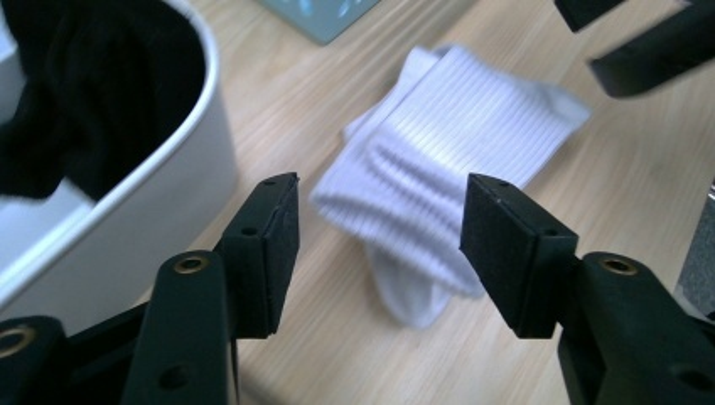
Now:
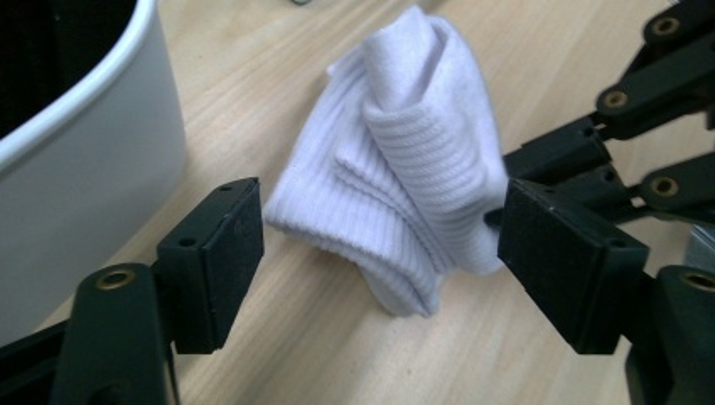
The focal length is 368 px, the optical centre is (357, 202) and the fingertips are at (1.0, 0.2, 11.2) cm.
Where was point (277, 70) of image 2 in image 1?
[305, 100]
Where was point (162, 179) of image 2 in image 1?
[218, 194]
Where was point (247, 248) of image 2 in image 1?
[290, 240]
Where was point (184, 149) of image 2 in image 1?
[235, 168]
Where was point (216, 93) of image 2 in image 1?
[258, 123]
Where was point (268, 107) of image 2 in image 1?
[299, 131]
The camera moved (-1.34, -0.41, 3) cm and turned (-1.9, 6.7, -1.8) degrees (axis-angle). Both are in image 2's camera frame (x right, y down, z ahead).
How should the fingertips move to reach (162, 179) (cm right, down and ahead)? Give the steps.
In image 1: (218, 194)
Lens distortion: small
Without the rotation = (218, 194) rotated by (1.9, -6.7, 1.8) degrees = (167, 176)
Shift in x = 167 − 162 = 5 px, too small to triangulate
Depth by eye ≈ 11.6 cm
Right of the camera = (x − centre x) × depth ÷ focal length = (162 − 357) × 11.6 ÷ 368 = -6.1 cm
Down from the camera = (y − centre y) × depth ÷ focal length = (179 − 202) × 11.6 ÷ 368 = -0.7 cm
From the fingertips = (right, down, depth) − fingertips = (-6.1, -0.7, 11.6) − (1.0, 0.2, 11.2) = (-7.1, -0.9, 0.4) cm
Between the fingers? no
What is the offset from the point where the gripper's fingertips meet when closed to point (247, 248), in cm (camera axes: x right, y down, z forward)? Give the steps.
In image 1: (290, 240)
Lens distortion: small
Without the rotation = (290, 240) rotated by (1.9, -6.7, 1.8) degrees = (244, 226)
Shift in y = 226 − 248 = -22 px
Pixels from centre = 226 − 202 = 24 px
Depth = (focal length × move down − pixels from centre × move ahead) ÷ shift = (368 × (-0.41) − 24 × 3) ÷ (-22) = (-150.88 − 72) ÷ (-22) = -222.88 ÷ (-22) = 10.1 cm
Right of the camera = (x − centre x) × depth ÷ focal length = (247 − 357) × 10.1 ÷ 368 = -3.0 cm
Down from the camera = (y − centre y) × depth ÷ focal length = (248 − 202) × 10.1 ÷ 368 = 1.3 cm
From the fingertips = (right, down, depth) − fingertips = (-3.0, 1.3, 10.1) − (1.0, 0.2, 11.2) = (-4.0, 1.1, -1.1) cm
Between the fingers? maybe
